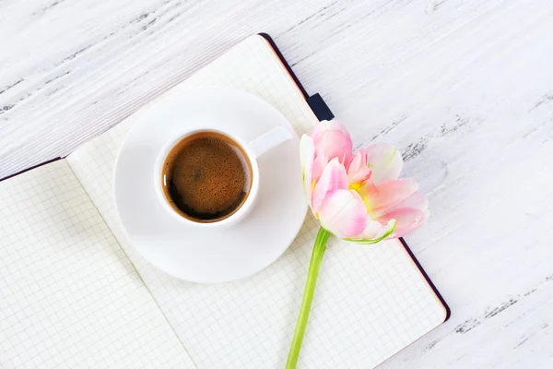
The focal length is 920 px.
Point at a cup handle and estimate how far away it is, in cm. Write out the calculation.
Pixel: (270, 140)
Edges: (252, 148), (289, 129)
Span in pixels = √((289 − 252)² + (148 − 129)²) = 42 px
True span ≈ 2.4 cm
Depth = focal length × true span / span in pixels = 920 × 2.4 / 42 = 52.6 cm
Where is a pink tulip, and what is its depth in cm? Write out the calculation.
Pixel: (358, 187)
Edges: (300, 141), (413, 230)
Span in pixels = √((413 − 300)² + (230 − 141)²) = 144 px
True span ≈ 7.7 cm
Depth = focal length × true span / span in pixels = 920 × 7.7 / 144 = 49.2 cm
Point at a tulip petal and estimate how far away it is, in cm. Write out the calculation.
Pixel: (307, 163)
Edges: (306, 135), (310, 204)
Span in pixels = √((310 − 306)² + (204 − 135)²) = 69 px
True span ≈ 3.7 cm
Depth = focal length × true span / span in pixels = 920 × 3.7 / 69 = 49.3 cm
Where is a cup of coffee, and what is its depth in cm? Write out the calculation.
Pixel: (212, 174)
Edges: (159, 200), (291, 136)
Span in pixels = √((291 − 159)² + (200 − 136)²) = 147 px
True span ≈ 8.6 cm
Depth = focal length × true span / span in pixels = 920 × 8.6 / 147 = 53.8 cm
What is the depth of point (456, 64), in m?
0.594
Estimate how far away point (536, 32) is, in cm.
59.6
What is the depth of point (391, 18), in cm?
59.4
